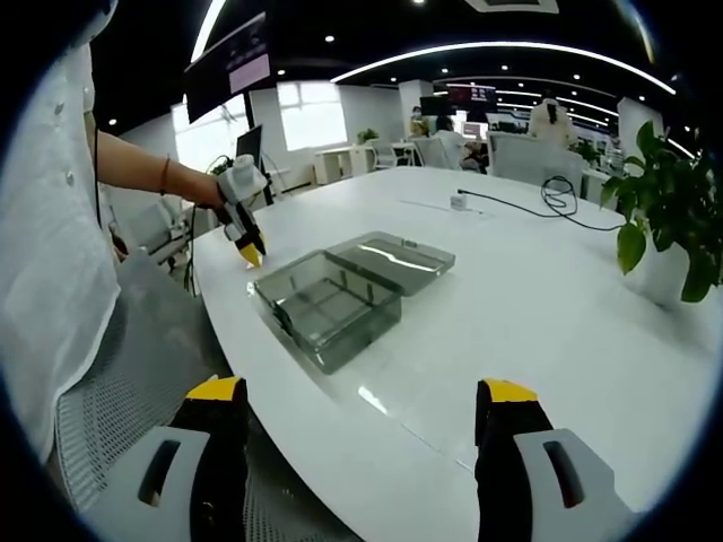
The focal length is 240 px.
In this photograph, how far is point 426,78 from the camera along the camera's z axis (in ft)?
14.424

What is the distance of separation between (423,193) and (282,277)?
23.00 inches

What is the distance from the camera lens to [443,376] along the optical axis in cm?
20.4

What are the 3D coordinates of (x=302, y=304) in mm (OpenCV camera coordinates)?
(-85, 40, 325)

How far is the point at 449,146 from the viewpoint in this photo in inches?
72.16

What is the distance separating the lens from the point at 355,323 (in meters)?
0.216

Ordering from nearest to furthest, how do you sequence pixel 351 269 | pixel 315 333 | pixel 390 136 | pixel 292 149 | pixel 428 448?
1. pixel 428 448
2. pixel 315 333
3. pixel 351 269
4. pixel 292 149
5. pixel 390 136

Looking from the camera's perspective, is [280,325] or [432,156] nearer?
[280,325]

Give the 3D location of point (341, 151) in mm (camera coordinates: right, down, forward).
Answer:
(-421, -2485, 4324)

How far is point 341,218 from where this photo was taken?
2.002ft

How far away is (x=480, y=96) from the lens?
1.897 m

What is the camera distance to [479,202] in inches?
24.23

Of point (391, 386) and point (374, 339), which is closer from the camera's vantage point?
point (391, 386)

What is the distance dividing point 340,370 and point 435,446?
12.0 cm

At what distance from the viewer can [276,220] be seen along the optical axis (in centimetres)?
68.6

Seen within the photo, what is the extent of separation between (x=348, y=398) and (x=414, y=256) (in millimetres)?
227

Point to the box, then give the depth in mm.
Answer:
(327, 305), 316 mm

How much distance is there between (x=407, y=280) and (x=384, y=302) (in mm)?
73
